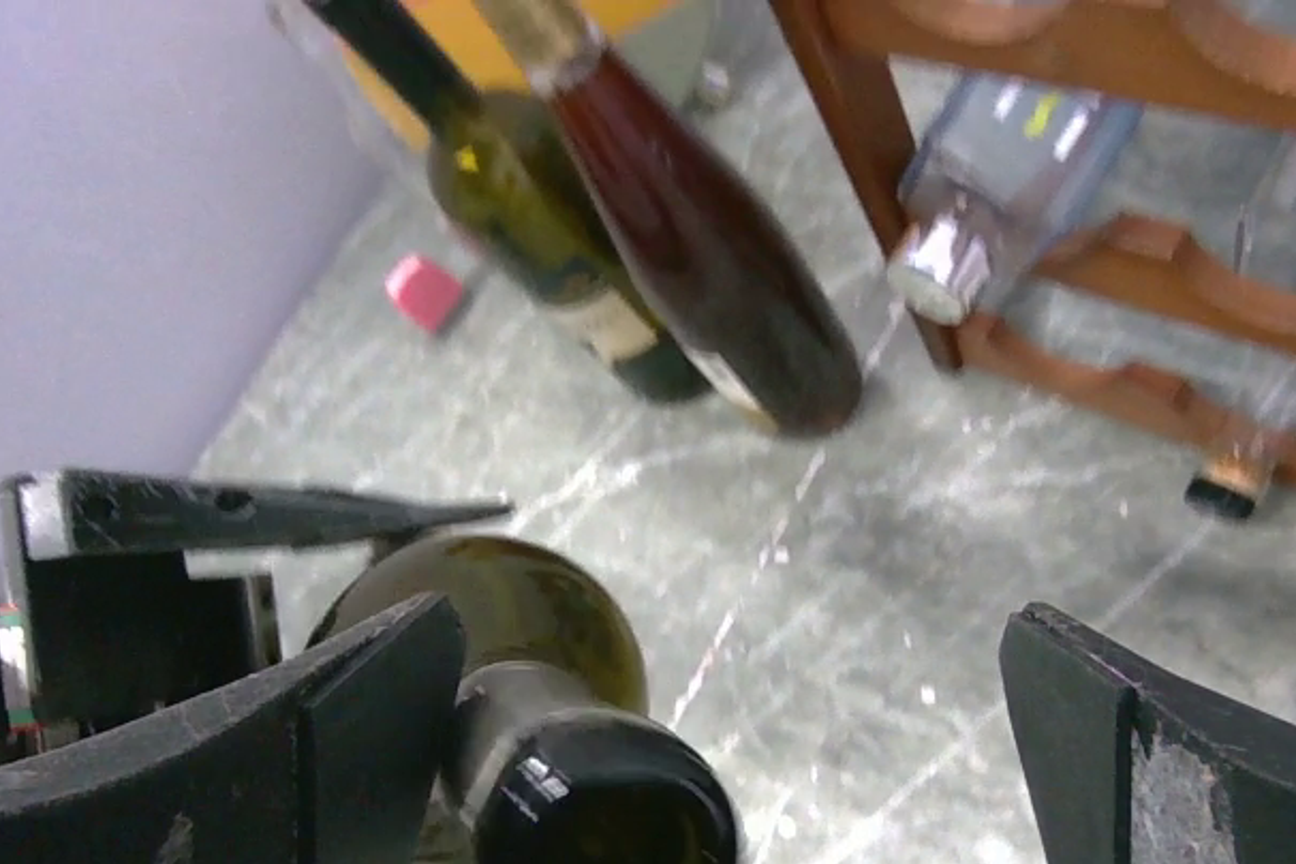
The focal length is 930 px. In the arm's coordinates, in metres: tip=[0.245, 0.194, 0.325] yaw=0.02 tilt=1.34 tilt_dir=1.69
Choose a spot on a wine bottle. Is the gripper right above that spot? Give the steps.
Wine bottle: at (503, 180)
Where the gripper would land: (1022, 836)
Offset right in the picture ≈ -0.170 m
Offset up in the picture ≈ 0.264 m
Picture right, in the arm's axes = (cos(yaw), sin(yaw)) = (cos(0.02), sin(0.02)) = (1.000, 0.020)
Picture up, in the arm's axes = (-sin(yaw), cos(yaw)) = (-0.020, 1.000)
Move = offset right × picture right + offset up × picture up = -0.170 × (1.000, 0.020) + 0.264 × (-0.020, 1.000) = (-0.175, 0.261) m
New position = tip + move = (0.245, 0.194) + (-0.175, 0.261) = (0.070, 0.455) m
Distance to move = √((-0.175)² + 0.261²) = 0.314 m
Lined up (within 0.02 m)? 0.314 ≥ 0.02, so no
